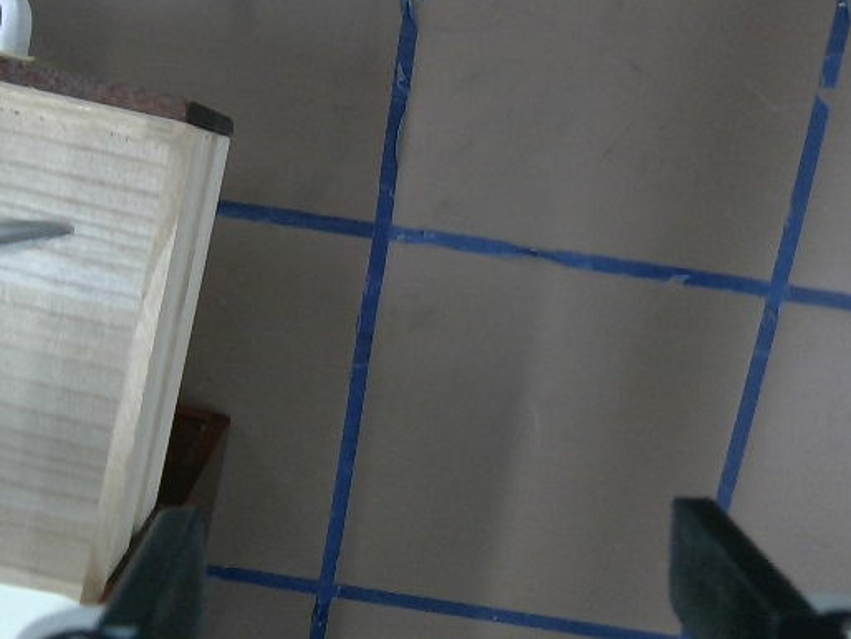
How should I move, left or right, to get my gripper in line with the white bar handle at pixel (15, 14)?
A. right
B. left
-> B
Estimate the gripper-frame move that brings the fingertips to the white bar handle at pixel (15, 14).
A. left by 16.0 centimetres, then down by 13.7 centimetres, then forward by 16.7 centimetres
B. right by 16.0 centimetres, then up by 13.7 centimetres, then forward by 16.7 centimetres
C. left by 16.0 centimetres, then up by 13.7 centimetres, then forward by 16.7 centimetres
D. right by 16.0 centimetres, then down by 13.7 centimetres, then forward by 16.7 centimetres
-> C
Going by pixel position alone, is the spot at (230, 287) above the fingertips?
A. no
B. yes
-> B
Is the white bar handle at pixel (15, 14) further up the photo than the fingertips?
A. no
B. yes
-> B
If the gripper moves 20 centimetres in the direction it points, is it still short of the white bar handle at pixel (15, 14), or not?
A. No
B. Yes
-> A
